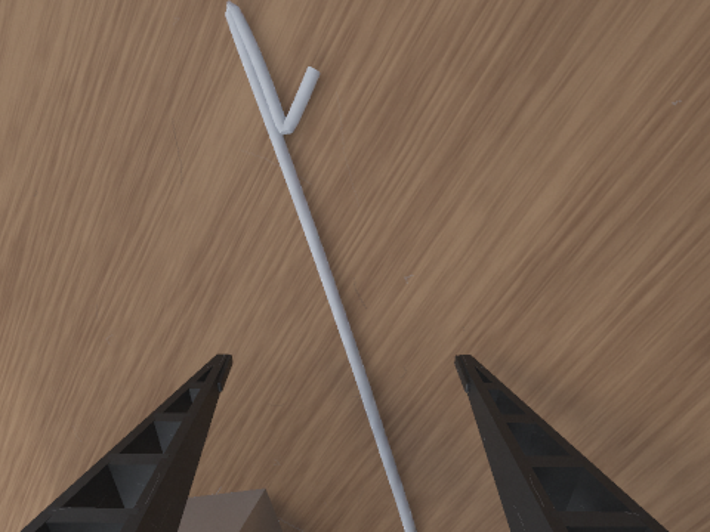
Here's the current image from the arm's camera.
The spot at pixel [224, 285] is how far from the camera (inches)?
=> The camera is 7 inches from the spot at pixel [224, 285].
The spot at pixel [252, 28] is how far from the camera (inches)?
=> The camera is 6 inches from the spot at pixel [252, 28].
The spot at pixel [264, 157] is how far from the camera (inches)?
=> The camera is 7 inches from the spot at pixel [264, 157].
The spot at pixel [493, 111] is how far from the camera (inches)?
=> The camera is 6 inches from the spot at pixel [493, 111].
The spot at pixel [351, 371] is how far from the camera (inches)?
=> The camera is 7 inches from the spot at pixel [351, 371].
